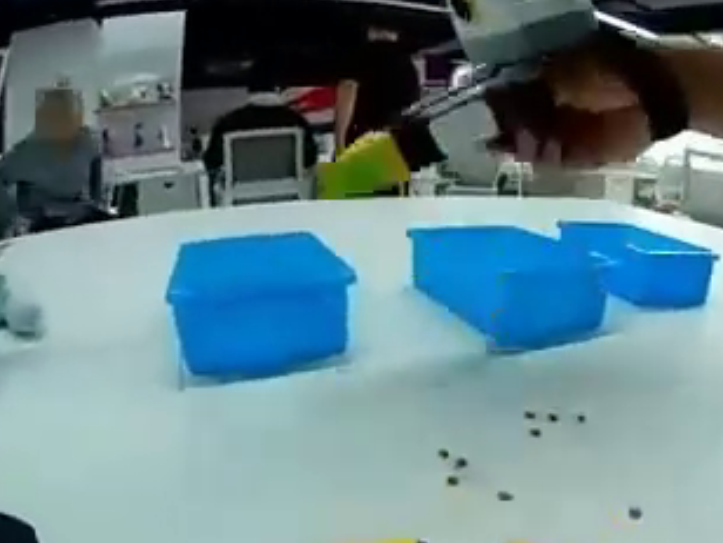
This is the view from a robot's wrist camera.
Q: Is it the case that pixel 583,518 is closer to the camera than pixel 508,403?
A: yes
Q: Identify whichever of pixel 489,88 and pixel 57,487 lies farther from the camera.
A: pixel 489,88
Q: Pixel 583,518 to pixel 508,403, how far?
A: approximately 9.9 cm
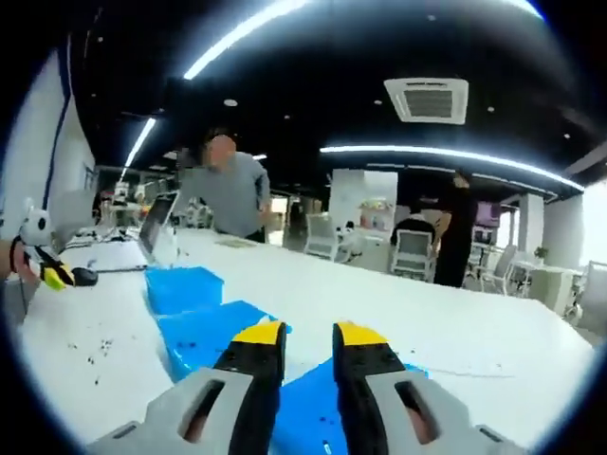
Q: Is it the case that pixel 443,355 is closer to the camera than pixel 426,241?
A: yes
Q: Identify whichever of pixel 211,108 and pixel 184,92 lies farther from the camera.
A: pixel 211,108
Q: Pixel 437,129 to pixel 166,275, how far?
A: approximately 340.3 cm
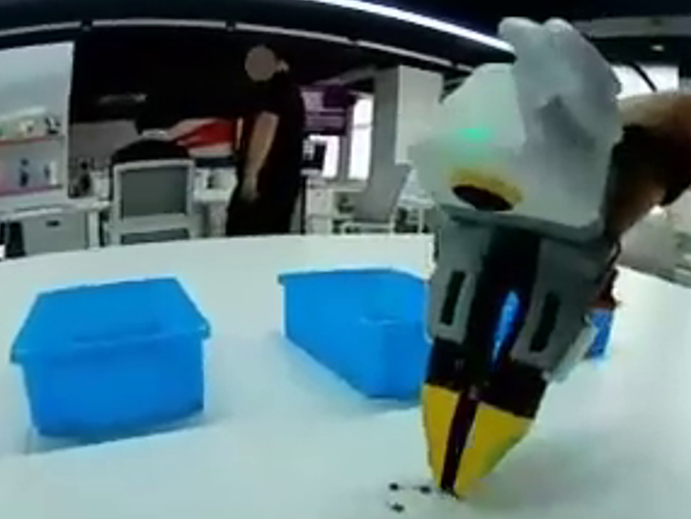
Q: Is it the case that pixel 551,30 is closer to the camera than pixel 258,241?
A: yes
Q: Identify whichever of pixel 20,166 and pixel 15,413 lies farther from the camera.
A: pixel 20,166
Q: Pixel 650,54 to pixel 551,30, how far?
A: approximately 521.1 cm
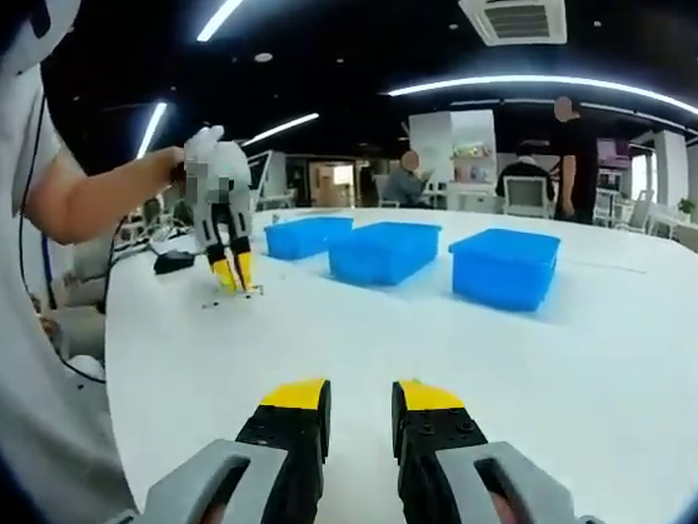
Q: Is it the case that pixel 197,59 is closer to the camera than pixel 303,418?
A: no
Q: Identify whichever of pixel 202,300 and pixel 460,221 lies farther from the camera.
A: pixel 460,221
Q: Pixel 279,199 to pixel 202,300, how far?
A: approximately 461.4 cm
